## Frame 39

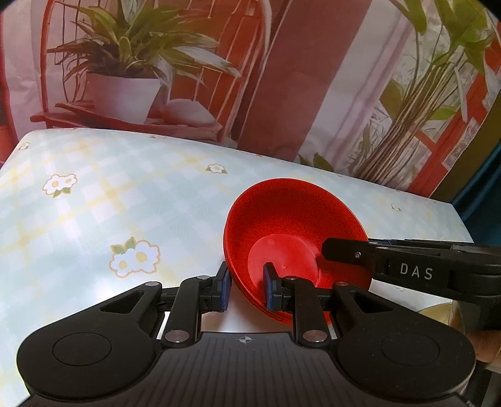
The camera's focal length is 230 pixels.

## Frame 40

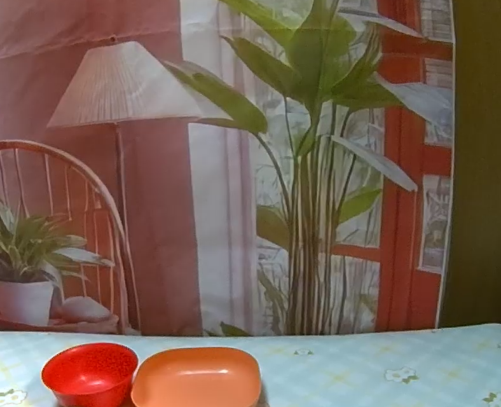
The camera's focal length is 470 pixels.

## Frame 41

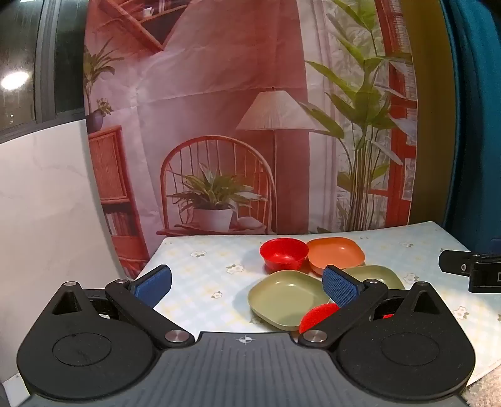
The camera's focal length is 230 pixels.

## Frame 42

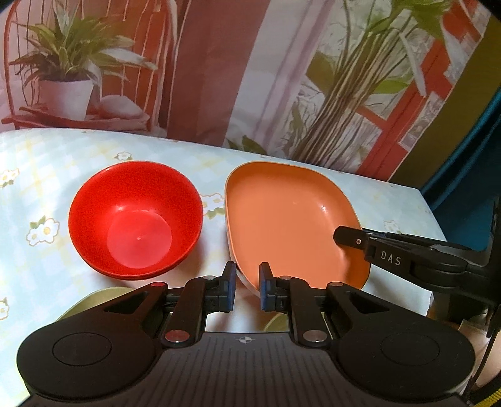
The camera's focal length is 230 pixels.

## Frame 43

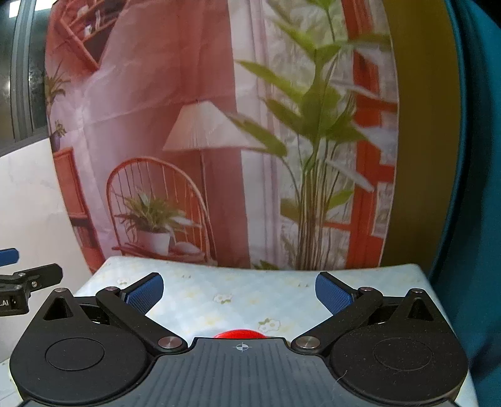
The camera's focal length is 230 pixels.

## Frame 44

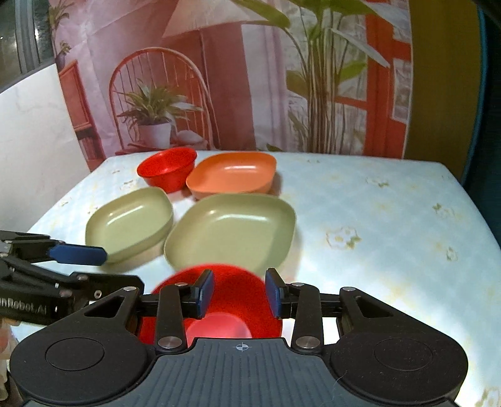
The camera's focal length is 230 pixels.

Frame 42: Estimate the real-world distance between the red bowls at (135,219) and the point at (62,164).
154 mm
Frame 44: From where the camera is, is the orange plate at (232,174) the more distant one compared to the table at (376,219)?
Yes
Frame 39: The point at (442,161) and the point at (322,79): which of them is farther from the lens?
The point at (442,161)
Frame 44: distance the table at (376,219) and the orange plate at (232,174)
272 mm
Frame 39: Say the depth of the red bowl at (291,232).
209 mm
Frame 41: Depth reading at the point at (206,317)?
419 mm
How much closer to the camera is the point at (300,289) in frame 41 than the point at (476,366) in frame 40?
114 mm
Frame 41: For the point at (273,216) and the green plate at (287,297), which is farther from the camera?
The point at (273,216)
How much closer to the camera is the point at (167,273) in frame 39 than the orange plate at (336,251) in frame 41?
401 mm
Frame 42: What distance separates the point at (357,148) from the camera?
403 mm
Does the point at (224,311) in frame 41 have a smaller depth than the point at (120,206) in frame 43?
Yes
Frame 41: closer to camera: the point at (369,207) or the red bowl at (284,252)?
The red bowl at (284,252)
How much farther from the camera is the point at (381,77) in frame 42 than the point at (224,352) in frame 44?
239 mm
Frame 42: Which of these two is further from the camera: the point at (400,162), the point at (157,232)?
The point at (400,162)
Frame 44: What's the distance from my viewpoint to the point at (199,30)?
443 mm
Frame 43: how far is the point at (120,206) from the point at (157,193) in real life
193 mm
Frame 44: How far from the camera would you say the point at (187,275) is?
185 mm
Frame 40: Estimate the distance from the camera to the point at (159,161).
720 mm
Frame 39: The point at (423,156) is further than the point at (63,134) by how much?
123 mm
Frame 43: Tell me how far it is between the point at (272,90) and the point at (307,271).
476 mm
